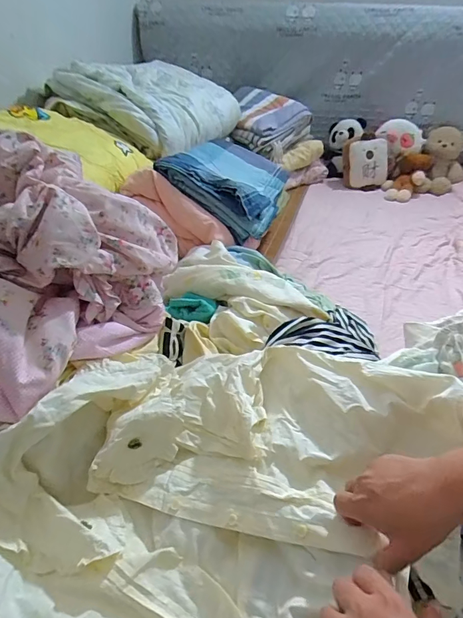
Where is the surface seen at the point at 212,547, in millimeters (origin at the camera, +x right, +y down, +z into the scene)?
(-22, 273, 452)

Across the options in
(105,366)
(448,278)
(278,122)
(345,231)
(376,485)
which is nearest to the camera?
(376,485)

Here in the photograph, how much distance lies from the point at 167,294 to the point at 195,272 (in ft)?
0.231

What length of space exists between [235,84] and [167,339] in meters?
1.520

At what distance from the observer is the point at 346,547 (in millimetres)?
411

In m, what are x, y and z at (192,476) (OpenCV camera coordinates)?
(-0.051, 0.218, 0.514)

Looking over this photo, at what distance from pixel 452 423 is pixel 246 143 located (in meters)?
1.226

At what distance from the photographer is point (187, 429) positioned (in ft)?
1.807

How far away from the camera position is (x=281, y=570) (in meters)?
0.423

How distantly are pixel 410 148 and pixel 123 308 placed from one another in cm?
142.4

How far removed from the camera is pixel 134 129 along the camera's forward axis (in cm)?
104.9

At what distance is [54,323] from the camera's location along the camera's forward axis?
51.5 cm

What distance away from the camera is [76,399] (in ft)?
1.544

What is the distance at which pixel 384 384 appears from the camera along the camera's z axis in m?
0.498

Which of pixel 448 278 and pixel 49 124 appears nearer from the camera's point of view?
pixel 49 124

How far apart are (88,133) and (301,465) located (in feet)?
2.834

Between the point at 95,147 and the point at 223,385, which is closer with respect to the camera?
the point at 223,385

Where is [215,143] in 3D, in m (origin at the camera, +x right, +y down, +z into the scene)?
(-0.045, -0.475, 1.132)

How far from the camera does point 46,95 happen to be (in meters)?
1.203

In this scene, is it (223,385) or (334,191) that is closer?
(223,385)

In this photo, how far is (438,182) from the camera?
1539mm

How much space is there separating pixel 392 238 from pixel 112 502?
3.563 feet

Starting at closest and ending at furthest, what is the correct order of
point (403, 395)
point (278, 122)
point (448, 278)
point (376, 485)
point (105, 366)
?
1. point (376, 485)
2. point (403, 395)
3. point (105, 366)
4. point (448, 278)
5. point (278, 122)
